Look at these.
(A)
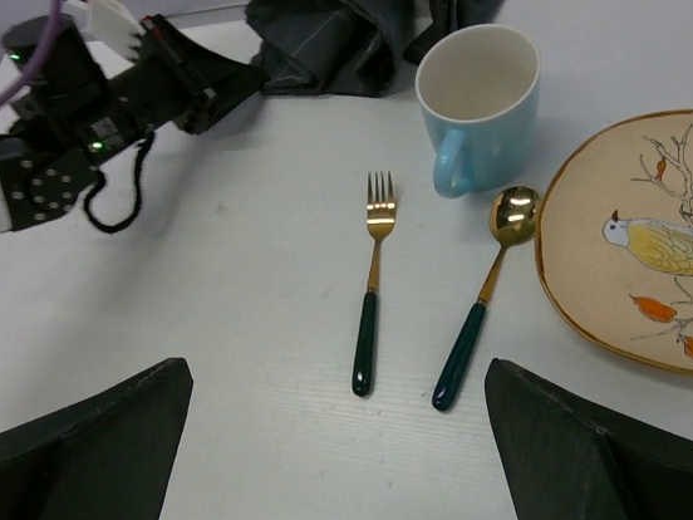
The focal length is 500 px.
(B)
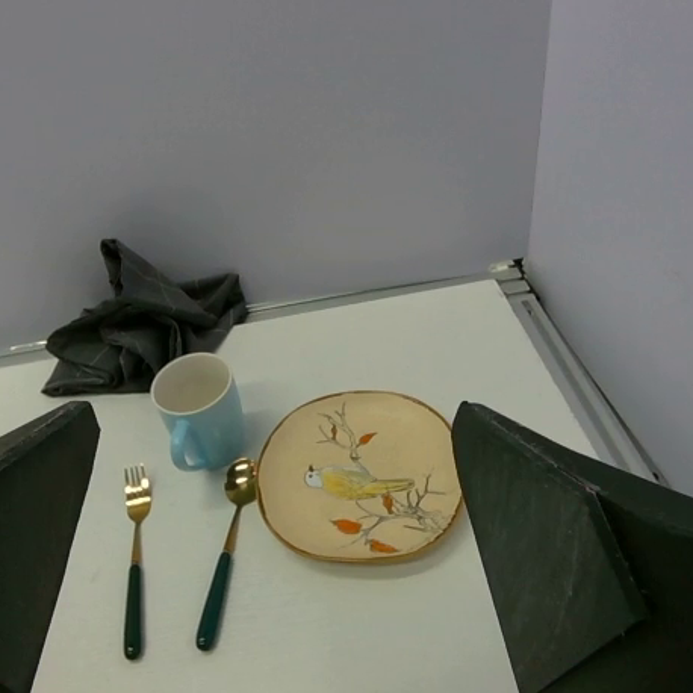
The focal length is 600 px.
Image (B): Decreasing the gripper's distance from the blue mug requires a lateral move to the left.
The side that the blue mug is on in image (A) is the right.
